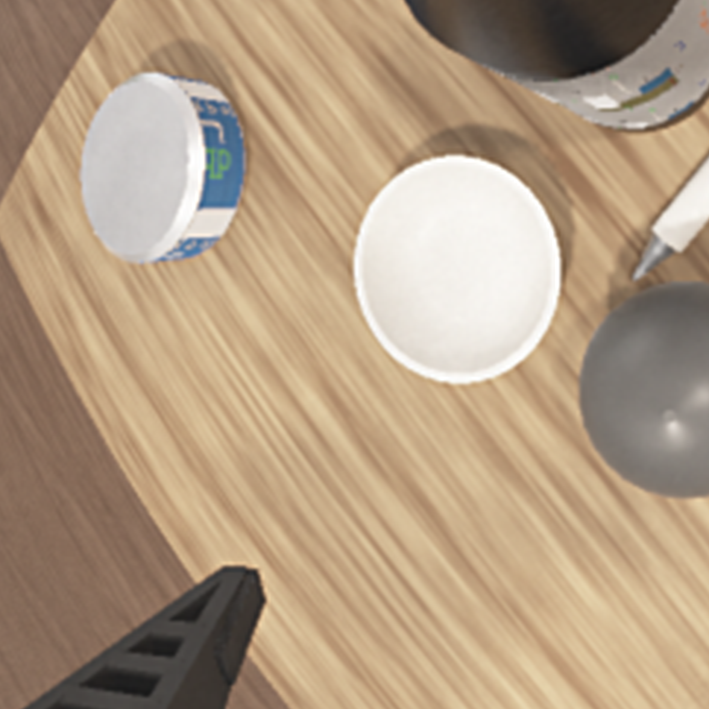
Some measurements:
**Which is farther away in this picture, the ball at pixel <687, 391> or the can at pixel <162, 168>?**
can

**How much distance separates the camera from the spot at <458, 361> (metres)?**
0.265

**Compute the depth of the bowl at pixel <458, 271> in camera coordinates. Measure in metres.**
0.272

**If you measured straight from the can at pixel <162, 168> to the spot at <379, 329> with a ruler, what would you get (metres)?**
0.120

